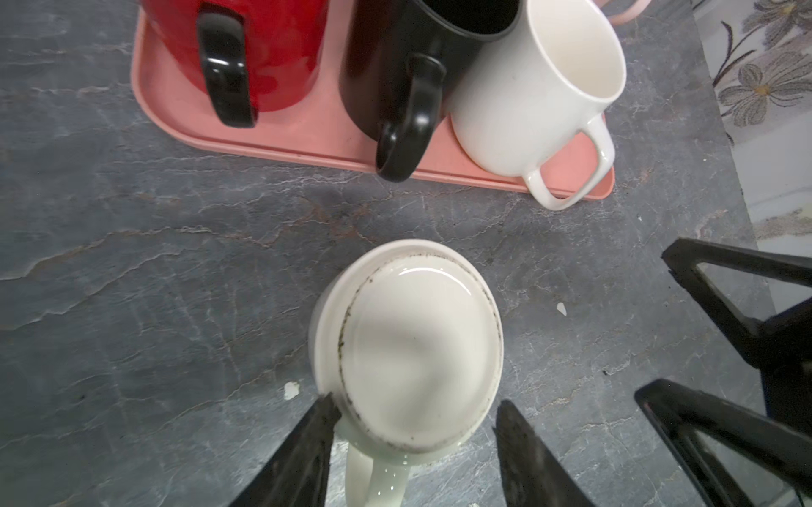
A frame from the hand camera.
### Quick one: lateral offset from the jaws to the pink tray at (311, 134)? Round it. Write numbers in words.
left: seven centimetres

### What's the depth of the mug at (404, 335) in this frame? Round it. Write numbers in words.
eleven centimetres

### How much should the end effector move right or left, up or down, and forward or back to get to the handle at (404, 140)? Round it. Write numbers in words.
left: zero centimetres; up: seven centimetres; forward: eight centimetres

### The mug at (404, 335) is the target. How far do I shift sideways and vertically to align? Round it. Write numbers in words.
left: zero centimetres; up: one centimetre

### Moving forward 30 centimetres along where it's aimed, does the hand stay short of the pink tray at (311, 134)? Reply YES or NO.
NO

